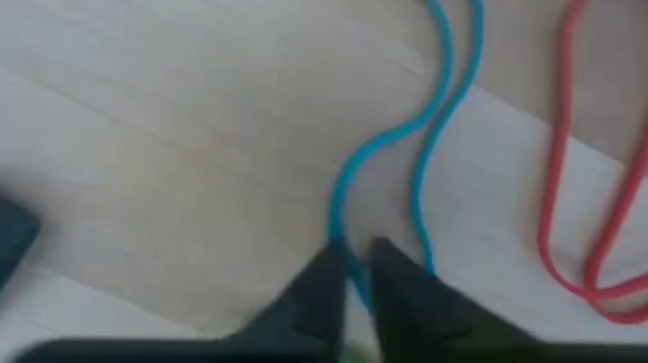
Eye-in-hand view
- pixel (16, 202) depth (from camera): 0.085 m.
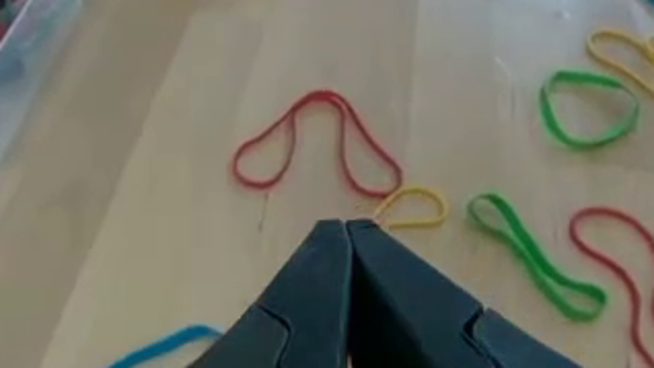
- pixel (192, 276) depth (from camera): 0.299 m.
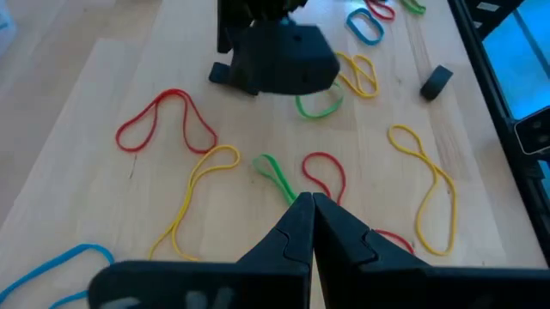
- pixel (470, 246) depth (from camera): 0.261 m.
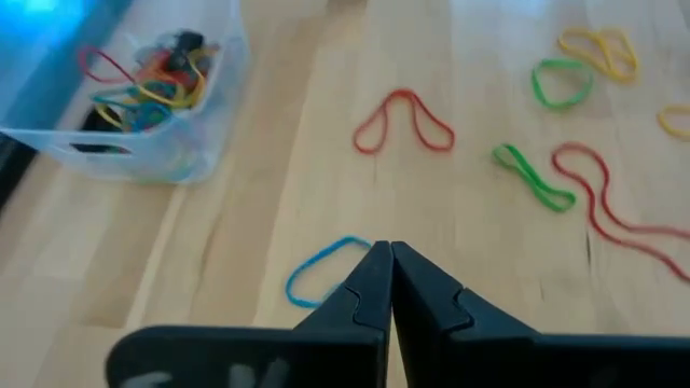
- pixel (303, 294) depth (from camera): 0.251 m.
